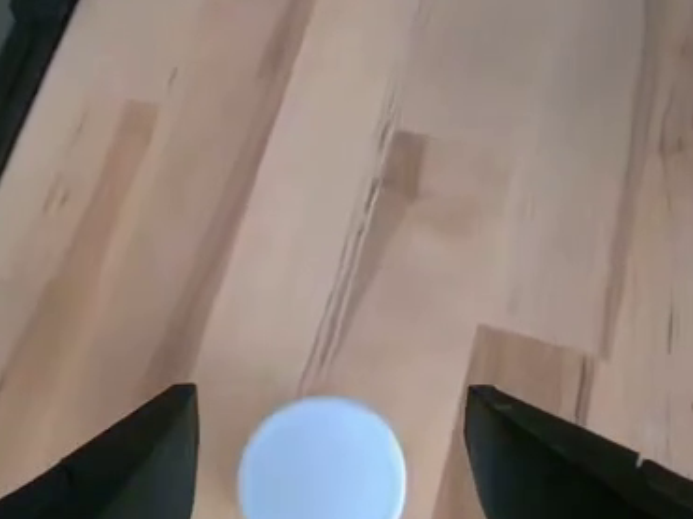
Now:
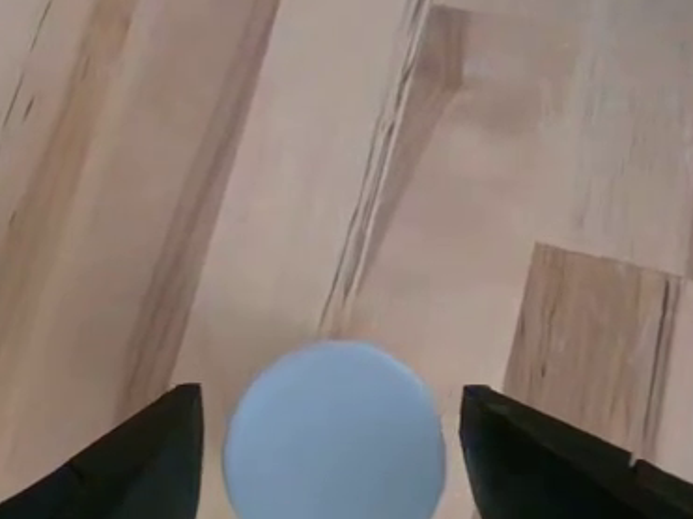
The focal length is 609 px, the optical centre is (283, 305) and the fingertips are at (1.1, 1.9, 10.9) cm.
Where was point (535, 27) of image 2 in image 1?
[478, 151]
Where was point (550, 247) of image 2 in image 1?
[489, 328]
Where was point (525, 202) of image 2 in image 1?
[469, 291]
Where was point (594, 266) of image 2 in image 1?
[526, 345]
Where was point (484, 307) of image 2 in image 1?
[436, 374]
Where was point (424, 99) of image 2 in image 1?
[388, 207]
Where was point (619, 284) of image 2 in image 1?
[545, 361]
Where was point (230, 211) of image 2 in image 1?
[227, 293]
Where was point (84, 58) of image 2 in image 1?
[112, 162]
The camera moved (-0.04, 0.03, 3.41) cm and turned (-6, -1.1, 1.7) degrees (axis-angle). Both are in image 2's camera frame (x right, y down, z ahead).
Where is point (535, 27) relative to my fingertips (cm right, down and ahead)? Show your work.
Same point in image 1: (478, 151)
Lens distortion: small
Without the rotation = (478, 151) rotated by (6, 1.1, -1.7) degrees = (492, 74)
Parallax in y = 74 - 27 = 47 px
Pixels from centre = 74 - 305 = -231 px
Depth = (focal length * move down - pixels from centre * move ahead) / parallax = (609 * 0.03 - (-231) * 3.41) / 47 = (18.27 - (-787.71)) / 47 = 805.98 / 47 = 17.1 cm
Right of the camera = (x - centre x) * depth / focal length = (535 - 283) * 17.1 / 609 = 7.1 cm
Down from the camera = (y - centre y) * depth / focal length = (27 - 305) * 17.1 / 609 = -7.8 cm
From the fingertips = (right, down, depth) - fingertips = (7.1, -7.8, 17.1) - (1.1, 1.9, 10.9) = (6.0, -9.7, 6.2) cm
If I closed now, would that point be between the fingertips? no
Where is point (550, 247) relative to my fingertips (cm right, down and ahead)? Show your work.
Same point in image 1: (489, 328)
Lens distortion: small
Without the rotation = (489, 328) rotated by (6, 1.1, -1.7) degrees = (502, 258)
Parallax in x = 502 - 550 = -48 px
Pixels from centre = 502 - 283 = 219 px
Depth = (focal length * move right - pixels from centre * move ahead) / parallax = (609 * (-0.04) - 219 * 3.41) / (-48) = (-24.36 - 746.79) / (-48) = -771.15 / (-48) = 16.1 cm
Right of the camera = (x - centre x) * depth / focal length = (550 - 283) * 16.1 / 609 = 7.1 cm
Down from the camera = (y - centre y) * depth / focal length = (247 - 305) * 16.1 / 609 = -1.5 cm
From the fingertips = (right, down, depth) - fingertips = (7.1, -1.5, 16.1) - (1.1, 1.9, 10.9) = (6.0, -3.4, 5.2) cm
If I closed now, would that point be between the fingertips? no
